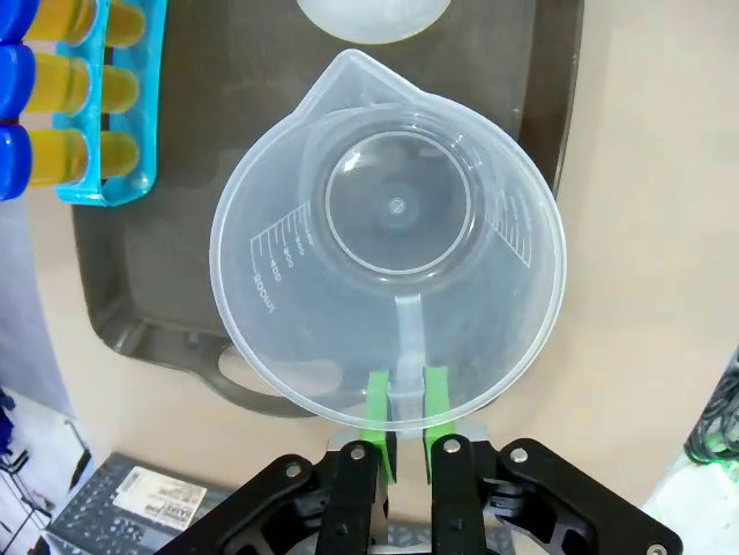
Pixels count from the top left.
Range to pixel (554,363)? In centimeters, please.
Its depth is about 26.9 cm.

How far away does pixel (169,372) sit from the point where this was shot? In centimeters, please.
30.3 cm.

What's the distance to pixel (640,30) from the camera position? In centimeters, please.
About 17.7 cm from the camera.

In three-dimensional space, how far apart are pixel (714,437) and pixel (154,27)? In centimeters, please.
Close to 73.1 cm.

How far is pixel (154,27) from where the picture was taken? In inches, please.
That's 7.3 in.

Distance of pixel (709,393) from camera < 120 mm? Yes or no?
no

